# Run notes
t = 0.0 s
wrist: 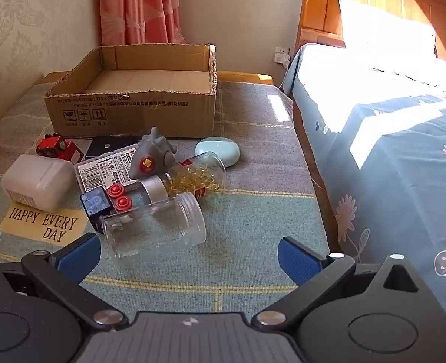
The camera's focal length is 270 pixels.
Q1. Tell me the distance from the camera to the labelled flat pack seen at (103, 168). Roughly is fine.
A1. 31 centimeters

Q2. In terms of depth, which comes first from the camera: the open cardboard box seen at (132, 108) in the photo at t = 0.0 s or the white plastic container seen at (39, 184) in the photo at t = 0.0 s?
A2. The white plastic container

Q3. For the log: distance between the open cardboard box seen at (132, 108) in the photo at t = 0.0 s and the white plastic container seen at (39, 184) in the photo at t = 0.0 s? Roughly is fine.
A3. 16 centimeters

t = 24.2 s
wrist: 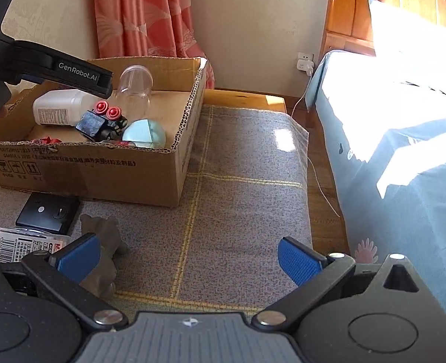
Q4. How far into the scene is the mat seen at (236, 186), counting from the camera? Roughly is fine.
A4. 31 centimeters

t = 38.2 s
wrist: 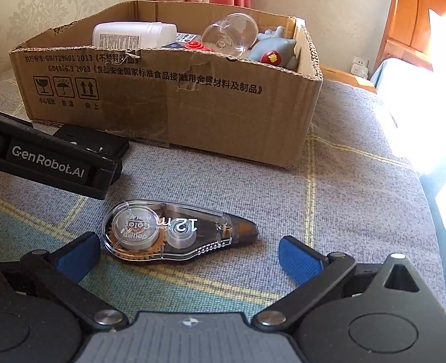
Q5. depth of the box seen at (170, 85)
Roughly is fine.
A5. 17 centimeters

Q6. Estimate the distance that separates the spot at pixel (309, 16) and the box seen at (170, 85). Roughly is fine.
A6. 129 centimeters

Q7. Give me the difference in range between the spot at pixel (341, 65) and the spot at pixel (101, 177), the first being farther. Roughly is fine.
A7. 114 centimeters

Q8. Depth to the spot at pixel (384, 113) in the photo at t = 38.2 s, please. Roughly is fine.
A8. 31 centimeters

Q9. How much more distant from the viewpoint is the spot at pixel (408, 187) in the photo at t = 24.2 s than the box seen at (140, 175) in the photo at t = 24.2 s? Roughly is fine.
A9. 27 centimeters

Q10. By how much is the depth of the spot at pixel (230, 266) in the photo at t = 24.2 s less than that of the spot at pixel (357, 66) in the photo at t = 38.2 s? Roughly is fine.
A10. 98 centimeters

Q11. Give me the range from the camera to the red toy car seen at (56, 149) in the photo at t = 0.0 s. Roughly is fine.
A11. 29 centimeters

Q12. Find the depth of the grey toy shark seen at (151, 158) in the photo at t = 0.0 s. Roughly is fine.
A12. 29 centimeters

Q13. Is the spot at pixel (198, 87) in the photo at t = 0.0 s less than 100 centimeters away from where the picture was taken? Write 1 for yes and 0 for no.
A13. 1

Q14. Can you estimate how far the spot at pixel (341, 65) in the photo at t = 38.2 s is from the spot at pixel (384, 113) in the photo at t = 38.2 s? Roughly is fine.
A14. 116 centimeters

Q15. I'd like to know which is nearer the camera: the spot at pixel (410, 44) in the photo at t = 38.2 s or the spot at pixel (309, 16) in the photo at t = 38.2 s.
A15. The spot at pixel (410, 44) in the photo at t = 38.2 s

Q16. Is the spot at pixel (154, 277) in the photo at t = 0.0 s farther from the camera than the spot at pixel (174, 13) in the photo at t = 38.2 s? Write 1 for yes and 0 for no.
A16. 0

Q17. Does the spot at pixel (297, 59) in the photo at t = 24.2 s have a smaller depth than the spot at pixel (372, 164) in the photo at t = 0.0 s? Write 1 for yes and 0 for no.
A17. 0

